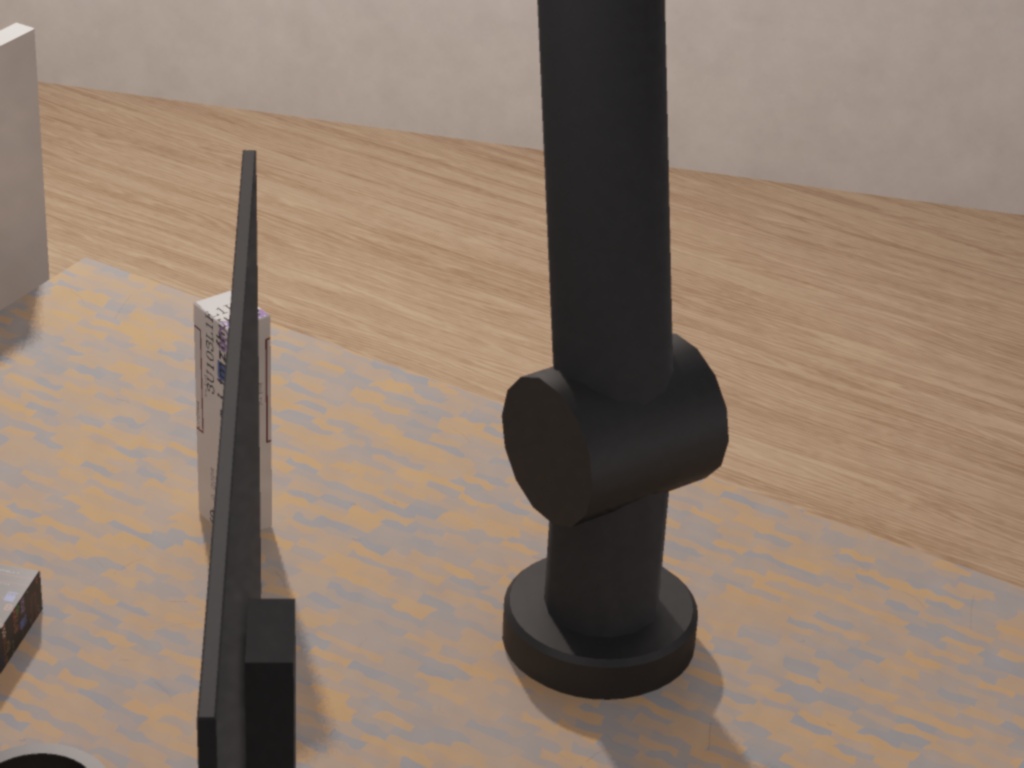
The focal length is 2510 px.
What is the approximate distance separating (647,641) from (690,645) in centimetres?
3.7

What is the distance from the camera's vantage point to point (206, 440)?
1.840m

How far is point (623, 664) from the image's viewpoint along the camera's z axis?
1701mm

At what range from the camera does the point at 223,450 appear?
118.0 cm

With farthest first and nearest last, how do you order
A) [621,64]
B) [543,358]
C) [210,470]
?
[543,358], [210,470], [621,64]

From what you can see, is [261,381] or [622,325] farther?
[261,381]

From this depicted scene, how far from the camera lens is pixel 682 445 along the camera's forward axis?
164.8cm

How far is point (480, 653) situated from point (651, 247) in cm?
33.8

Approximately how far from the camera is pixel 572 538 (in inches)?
66.47

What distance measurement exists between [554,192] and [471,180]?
2360 millimetres

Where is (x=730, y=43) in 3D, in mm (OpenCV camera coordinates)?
(338, -526, 3878)

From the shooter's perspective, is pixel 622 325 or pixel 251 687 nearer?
pixel 251 687

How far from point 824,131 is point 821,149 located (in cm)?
3.2

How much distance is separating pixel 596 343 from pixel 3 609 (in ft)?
1.490

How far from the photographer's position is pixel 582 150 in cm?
155.9

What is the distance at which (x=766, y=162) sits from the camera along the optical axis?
13.019 ft

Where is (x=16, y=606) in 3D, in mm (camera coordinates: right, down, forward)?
(-340, 153, 1723)

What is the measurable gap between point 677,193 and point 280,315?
0.725 m

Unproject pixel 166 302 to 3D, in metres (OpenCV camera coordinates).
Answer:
(-0.296, -0.070, 2.152)

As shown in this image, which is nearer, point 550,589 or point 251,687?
point 251,687

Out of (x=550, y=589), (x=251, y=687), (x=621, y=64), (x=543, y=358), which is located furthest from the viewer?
(x=543, y=358)

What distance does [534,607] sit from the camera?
1.746m

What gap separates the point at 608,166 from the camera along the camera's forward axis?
5.120 feet
